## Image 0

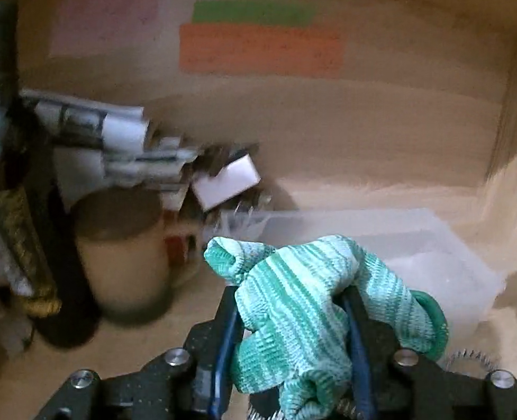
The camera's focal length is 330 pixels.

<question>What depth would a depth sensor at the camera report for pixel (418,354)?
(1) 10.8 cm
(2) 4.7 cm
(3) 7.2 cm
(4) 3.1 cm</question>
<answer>3</answer>
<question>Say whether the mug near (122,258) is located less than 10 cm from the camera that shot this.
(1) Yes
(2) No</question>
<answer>2</answer>
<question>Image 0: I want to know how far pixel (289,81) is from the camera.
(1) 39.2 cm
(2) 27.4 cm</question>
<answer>1</answer>
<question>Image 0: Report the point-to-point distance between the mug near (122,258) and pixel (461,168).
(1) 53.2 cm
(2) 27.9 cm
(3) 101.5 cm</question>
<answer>1</answer>
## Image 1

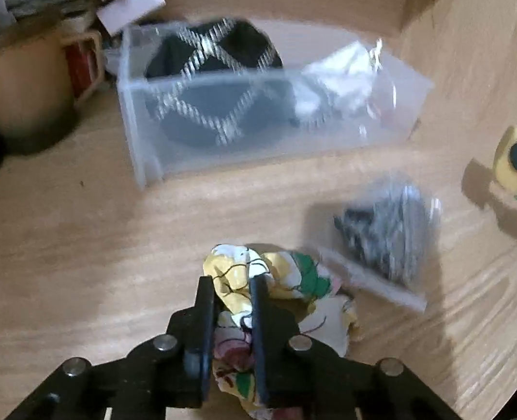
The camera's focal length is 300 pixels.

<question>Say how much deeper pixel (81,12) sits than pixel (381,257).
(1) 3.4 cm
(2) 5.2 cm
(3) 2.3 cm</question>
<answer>2</answer>
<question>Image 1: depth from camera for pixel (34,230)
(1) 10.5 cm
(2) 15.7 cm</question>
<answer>2</answer>
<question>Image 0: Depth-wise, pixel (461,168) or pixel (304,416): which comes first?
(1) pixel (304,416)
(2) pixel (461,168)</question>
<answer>1</answer>
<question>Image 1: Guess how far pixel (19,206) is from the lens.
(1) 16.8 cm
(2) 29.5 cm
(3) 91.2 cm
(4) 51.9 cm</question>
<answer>1</answer>
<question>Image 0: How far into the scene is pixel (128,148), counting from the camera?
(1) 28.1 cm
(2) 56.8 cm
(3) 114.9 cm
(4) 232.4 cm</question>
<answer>1</answer>
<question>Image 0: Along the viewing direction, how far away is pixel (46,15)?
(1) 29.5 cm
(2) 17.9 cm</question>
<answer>1</answer>
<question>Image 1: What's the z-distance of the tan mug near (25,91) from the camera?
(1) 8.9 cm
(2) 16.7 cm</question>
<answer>2</answer>
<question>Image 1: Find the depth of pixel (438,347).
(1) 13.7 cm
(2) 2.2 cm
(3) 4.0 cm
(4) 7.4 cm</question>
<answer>1</answer>
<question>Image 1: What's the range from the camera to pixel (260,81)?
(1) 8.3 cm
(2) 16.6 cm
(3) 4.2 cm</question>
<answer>2</answer>
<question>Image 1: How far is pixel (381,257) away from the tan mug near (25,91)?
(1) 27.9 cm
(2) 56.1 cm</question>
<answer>1</answer>
